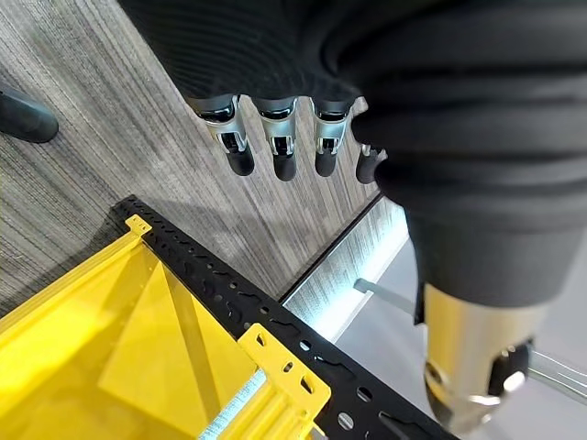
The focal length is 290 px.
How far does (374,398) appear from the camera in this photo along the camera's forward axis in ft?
0.625

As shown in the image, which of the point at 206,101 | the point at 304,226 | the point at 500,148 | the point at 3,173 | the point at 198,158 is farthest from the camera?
the point at 304,226

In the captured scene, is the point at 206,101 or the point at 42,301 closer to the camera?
the point at 206,101

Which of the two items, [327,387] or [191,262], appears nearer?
[327,387]

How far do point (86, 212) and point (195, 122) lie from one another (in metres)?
0.287

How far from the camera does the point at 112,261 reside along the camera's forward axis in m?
0.436

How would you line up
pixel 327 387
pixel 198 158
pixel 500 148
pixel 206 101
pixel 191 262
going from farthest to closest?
pixel 198 158 → pixel 191 262 → pixel 327 387 → pixel 206 101 → pixel 500 148

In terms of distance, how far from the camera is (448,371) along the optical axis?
0.071 metres

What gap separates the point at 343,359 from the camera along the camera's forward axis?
0.714 ft

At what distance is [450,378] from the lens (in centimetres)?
7.1

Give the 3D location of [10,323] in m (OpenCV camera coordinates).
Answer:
(-0.372, 0.112, 0.366)

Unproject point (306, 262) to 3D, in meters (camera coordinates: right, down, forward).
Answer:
(0.024, 0.093, 1.015)

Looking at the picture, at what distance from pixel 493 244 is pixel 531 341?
2.9 cm

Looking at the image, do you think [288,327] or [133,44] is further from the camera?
[133,44]

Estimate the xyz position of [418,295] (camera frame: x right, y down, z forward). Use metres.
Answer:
(0.030, 0.015, 0.073)

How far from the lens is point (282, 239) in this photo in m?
0.909

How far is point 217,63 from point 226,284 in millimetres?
270

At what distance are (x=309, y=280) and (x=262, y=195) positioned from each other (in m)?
0.377

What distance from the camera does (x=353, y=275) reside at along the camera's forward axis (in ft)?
3.929

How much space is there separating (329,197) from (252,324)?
2.513 ft

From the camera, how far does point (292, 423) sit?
0.627ft

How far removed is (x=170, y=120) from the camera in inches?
23.94
